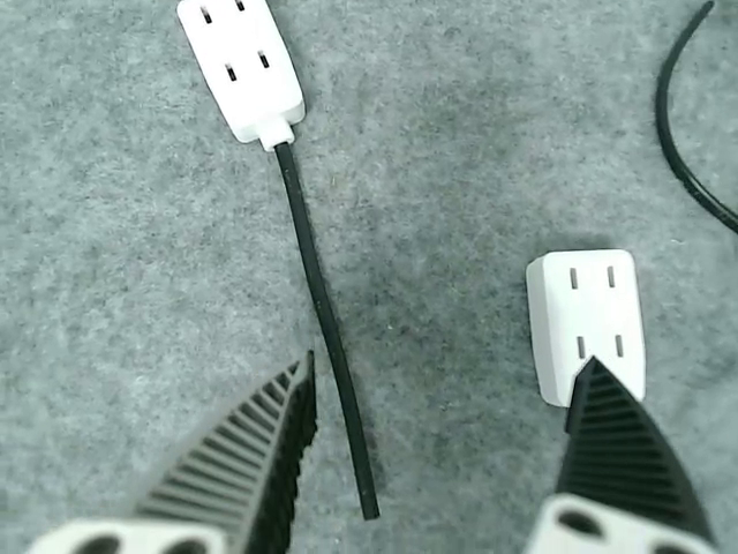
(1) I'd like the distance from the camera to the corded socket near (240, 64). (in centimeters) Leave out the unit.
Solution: 17.6
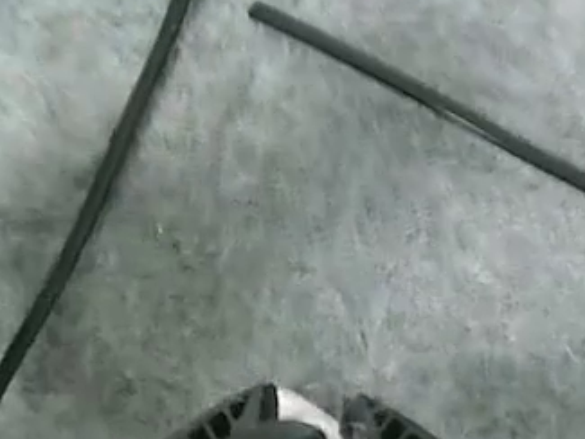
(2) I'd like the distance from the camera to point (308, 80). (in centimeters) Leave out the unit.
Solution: 23.4
